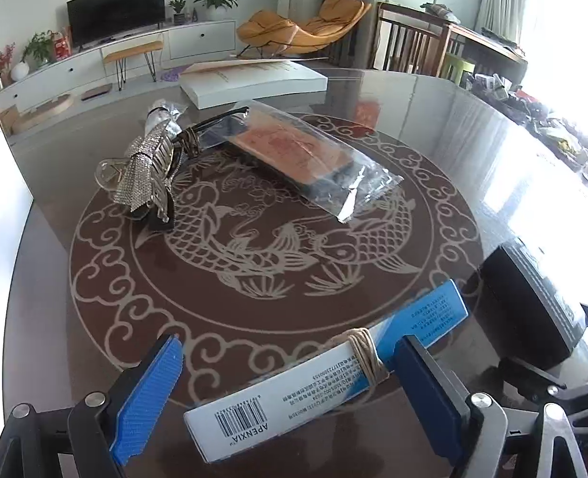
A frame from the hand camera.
The spot at x=453, y=230 or the spot at x=160, y=296, farther from camera? Answer in a sentence.
=> The spot at x=453, y=230 is further.
The spot at x=187, y=28 or the spot at x=274, y=204, farther from camera? Answer in a sentence.
=> The spot at x=187, y=28 is further.
The spot at x=283, y=279 or the spot at x=162, y=27, farther from camera? Answer in a sentence.
=> The spot at x=162, y=27 is further.
what's the real distance the spot at x=181, y=159 to the spot at x=162, y=27
No need to be exact. Answer in a sentence.
=> The distance is about 272 cm.
how far away is the spot at x=181, y=159 from the camera in this shot
No need to be exact. Answer in a sentence.
=> The depth is 24 cm.
